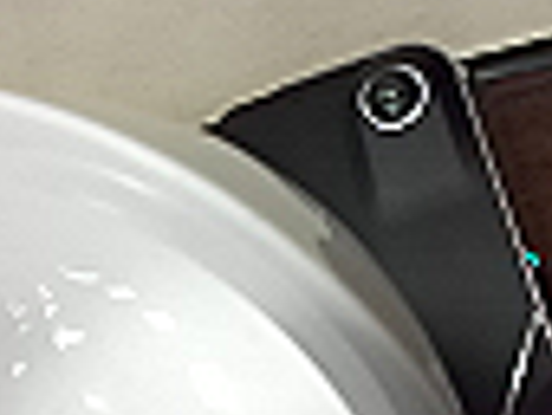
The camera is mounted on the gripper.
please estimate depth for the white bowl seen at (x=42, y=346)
About 17.6 centimeters
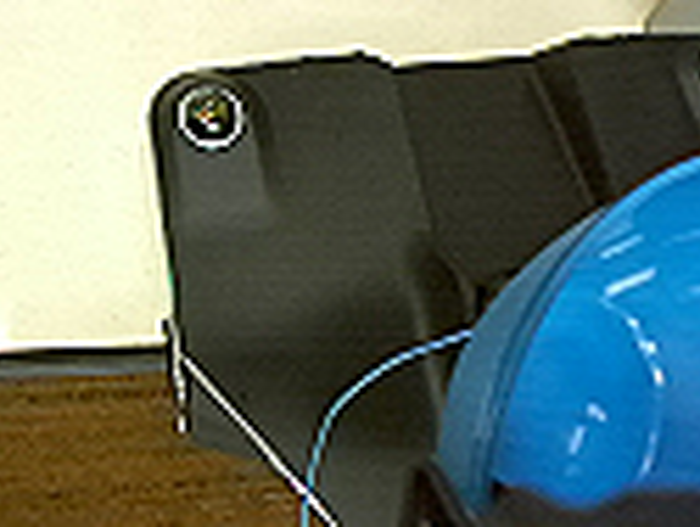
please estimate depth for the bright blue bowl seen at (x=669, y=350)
About 18.1 centimeters
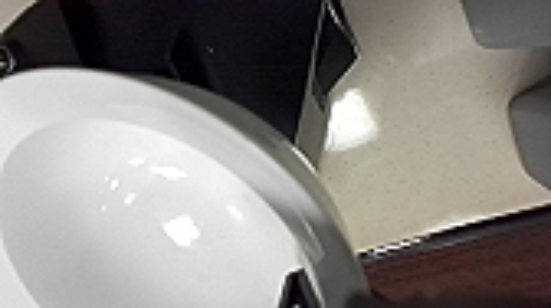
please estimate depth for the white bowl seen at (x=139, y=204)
About 16.3 centimeters
